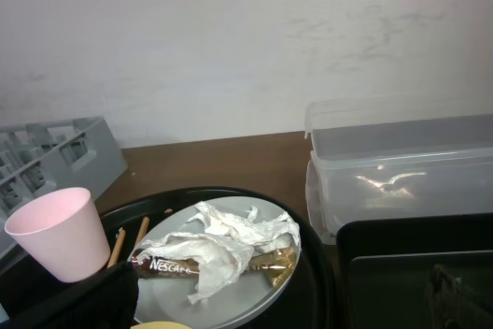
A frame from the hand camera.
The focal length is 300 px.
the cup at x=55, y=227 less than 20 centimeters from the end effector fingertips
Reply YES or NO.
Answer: NO.
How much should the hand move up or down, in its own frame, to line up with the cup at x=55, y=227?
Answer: Down by 9.9 centimeters.
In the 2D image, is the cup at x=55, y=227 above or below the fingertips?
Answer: Above.
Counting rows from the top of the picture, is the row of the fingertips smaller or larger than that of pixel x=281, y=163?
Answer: Larger.
